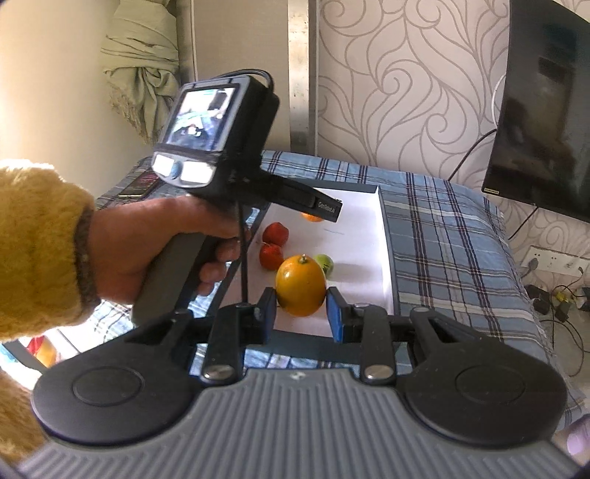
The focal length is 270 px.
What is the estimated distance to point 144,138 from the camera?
670 millimetres

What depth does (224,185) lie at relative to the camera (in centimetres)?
15.8

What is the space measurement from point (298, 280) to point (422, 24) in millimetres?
655

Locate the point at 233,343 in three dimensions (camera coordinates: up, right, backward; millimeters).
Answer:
(-33, -18, -71)

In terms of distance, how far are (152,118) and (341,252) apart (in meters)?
0.63

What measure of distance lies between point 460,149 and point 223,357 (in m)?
0.72

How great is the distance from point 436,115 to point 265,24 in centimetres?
47.3

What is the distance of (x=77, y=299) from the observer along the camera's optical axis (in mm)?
121

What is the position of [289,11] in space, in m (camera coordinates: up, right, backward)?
(0.491, -0.023, -0.484)

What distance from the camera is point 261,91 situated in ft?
0.51

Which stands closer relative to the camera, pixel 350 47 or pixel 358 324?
pixel 358 324

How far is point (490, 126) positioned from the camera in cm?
52.9

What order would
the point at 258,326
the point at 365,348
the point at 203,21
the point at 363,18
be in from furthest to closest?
the point at 203,21
the point at 363,18
the point at 258,326
the point at 365,348

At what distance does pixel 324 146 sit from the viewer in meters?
0.72

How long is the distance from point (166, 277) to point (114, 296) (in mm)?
41

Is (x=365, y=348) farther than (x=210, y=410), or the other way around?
(x=365, y=348)

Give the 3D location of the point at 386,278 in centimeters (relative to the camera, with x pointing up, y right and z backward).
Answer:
(-5.9, 9.9, -29.7)

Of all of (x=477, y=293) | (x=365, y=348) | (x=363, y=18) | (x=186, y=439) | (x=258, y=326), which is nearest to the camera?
(x=186, y=439)

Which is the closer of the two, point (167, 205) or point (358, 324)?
point (358, 324)

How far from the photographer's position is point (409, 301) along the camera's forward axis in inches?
11.36

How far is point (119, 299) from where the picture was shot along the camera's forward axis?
15.5 centimetres

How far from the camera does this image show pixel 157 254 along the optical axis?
0.564ft

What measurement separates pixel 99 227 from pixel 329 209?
17.0 cm
